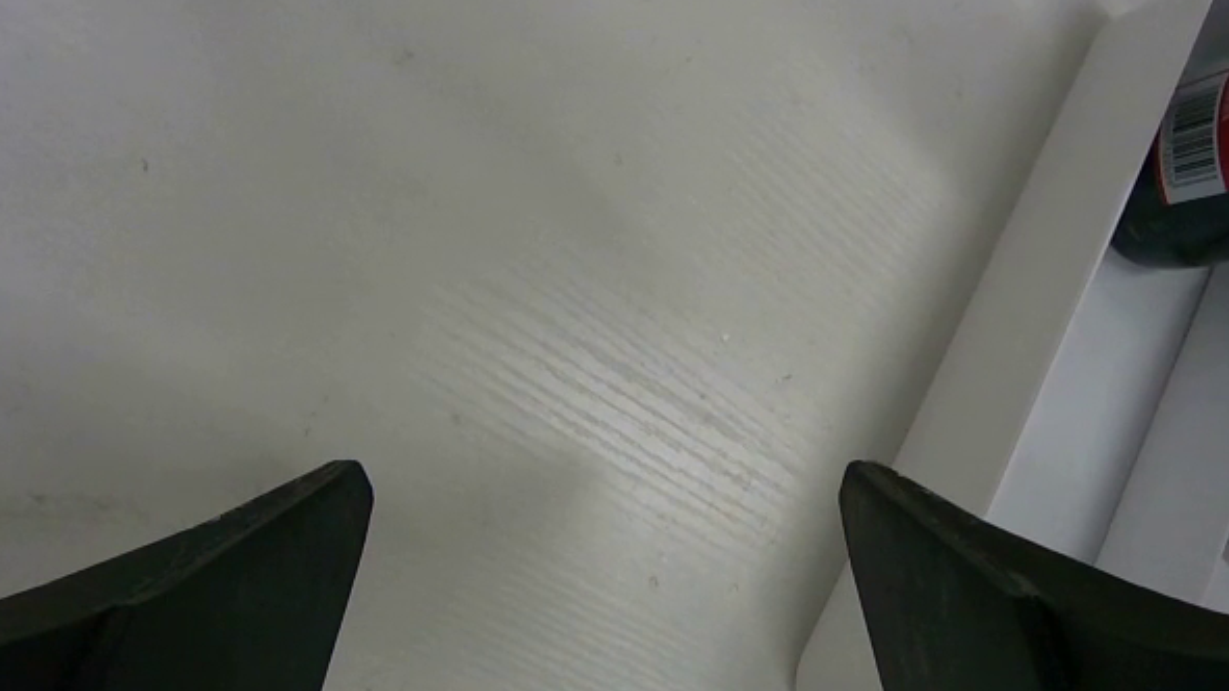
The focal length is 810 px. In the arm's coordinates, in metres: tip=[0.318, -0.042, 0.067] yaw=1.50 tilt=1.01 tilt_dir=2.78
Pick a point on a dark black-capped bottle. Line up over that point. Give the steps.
Dark black-capped bottle: pixel (1221, 182)
Where the gripper would land: (515, 470)
Gap right in the picture ≈ 0.198 m
Gap up in the picture ≈ 0.082 m
Picture right, in the arm's axes = (cos(yaw), sin(yaw)) = (cos(1.50), sin(1.50)) = (0.071, 0.997)
Picture up, in the arm's axes = (-sin(yaw), cos(yaw)) = (-0.997, 0.071)
Move = gap right * picture right + gap up * picture up = 0.198 * (0.071, 0.997) + 0.082 * (-0.997, 0.071) = (-0.068, 0.203) m
Target = tip + move = (0.318, -0.042) + (-0.068, 0.203) = (0.250, 0.161) m
Distance to move = sqrt((-0.068)^2 + 0.203^2) = 0.214 m
Lined up already (within 0.02 m)? 0.214 >= 0.02, so no
